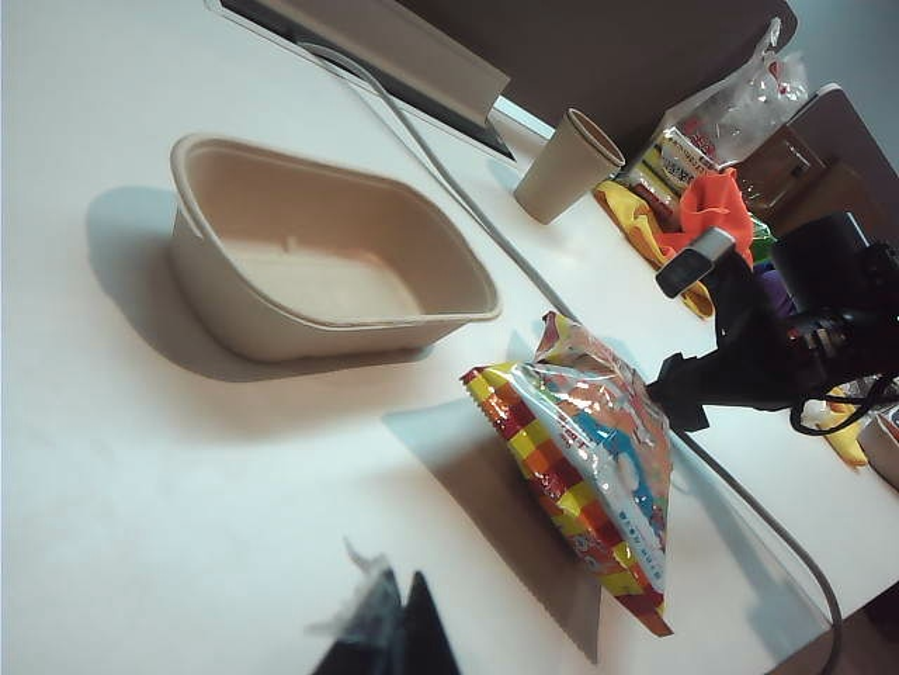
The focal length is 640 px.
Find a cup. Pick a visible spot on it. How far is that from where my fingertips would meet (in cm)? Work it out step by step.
Where the fingertips would meet: at (399, 595), depth ~ 9.5 cm
Cup: at (579, 158), depth ~ 63.6 cm
Forward = object depth - fingertip depth = 63.6 - 9.5 = 54.1 cm
Right of the fingertips ~ 12.7 cm
Down from the fingertips ~ -21.8 cm
Distance = sqrt(forward**2 + right**2 + down**2) = sqrt(54.1**2 + 12.7**2 + (-21.8)**2) = 59.7 cm
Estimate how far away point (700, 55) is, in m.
0.920
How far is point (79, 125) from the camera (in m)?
0.313
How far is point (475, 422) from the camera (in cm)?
36.6
